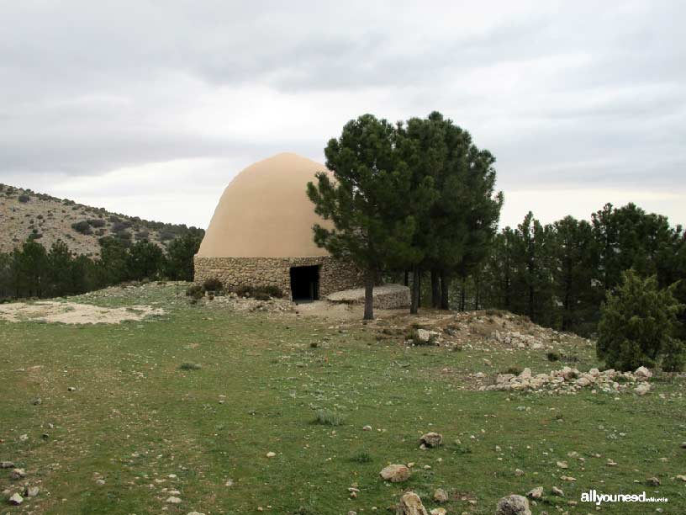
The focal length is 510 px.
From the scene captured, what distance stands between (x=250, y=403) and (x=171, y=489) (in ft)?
12.3

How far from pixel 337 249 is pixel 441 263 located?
17.0 ft

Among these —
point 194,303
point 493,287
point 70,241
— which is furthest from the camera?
point 70,241

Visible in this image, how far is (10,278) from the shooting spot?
33.1 m

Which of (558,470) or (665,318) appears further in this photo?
(665,318)

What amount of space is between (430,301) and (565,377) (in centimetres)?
2357

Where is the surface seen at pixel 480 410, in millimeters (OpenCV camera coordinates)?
(2439, 2708, 9023)

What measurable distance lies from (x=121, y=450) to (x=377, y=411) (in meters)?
4.17

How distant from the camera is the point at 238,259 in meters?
25.5

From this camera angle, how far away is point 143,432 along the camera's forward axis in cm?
767

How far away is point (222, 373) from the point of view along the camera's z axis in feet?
39.7

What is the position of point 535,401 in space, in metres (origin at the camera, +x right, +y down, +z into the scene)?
(3.58, 2.69, 9.48)

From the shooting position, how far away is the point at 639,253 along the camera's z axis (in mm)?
20234

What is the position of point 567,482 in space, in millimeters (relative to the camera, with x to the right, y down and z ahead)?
(2511, 2521, 5699)

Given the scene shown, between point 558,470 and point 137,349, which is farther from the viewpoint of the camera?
point 137,349

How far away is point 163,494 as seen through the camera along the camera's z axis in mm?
5598

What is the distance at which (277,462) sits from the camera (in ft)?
21.5

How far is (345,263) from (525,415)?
60.4ft

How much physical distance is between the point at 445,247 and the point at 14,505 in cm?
1782

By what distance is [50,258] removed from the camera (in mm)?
33094

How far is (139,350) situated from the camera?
1395 centimetres

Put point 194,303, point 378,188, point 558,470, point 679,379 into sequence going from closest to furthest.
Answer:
point 558,470 → point 679,379 → point 378,188 → point 194,303

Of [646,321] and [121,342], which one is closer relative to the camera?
[646,321]
